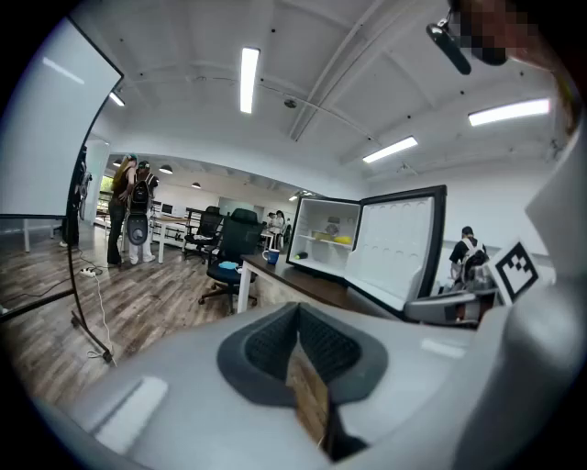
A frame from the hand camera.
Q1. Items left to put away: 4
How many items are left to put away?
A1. There are 4 items left to put away.

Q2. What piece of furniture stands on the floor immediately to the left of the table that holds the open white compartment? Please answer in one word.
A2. Chair

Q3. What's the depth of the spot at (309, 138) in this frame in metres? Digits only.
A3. 3.27

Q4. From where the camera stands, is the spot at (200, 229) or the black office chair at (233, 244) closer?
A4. black office chair at (233, 244)

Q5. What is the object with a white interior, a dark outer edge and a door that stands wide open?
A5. It appears to be a small refrigerator.

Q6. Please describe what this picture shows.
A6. The picture shows a wide-angle view of a bright indoor workspace with a wooden-patterned floor, several people, office furniture and an open appliance, with a gripper in the foreground.

